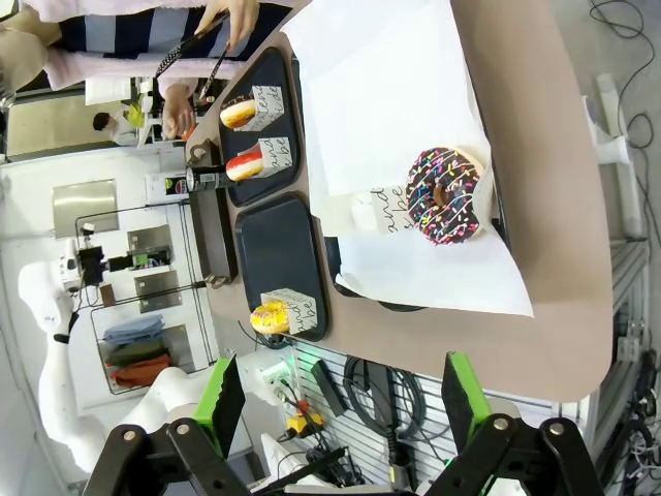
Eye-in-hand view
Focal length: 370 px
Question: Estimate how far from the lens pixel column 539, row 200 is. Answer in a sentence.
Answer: The distance from the camera to pixel column 539, row 200 is 29.6 cm.

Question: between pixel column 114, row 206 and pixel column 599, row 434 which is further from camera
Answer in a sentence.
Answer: In terms of distance to the camera, between pixel column 114, row 206 and pixel column 599, row 434 the larger belongs to pixel column 114, row 206.

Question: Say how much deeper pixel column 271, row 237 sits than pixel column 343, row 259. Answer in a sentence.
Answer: Relative to pixel column 343, row 259, pixel column 271, row 237 is further back by 19.3 cm.

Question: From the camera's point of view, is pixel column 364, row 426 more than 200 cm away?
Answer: No

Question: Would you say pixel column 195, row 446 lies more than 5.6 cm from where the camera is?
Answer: Yes

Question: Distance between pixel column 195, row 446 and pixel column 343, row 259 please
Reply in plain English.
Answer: Straight-line distance, pixel column 195, row 446 to pixel column 343, row 259: 42.9 cm.

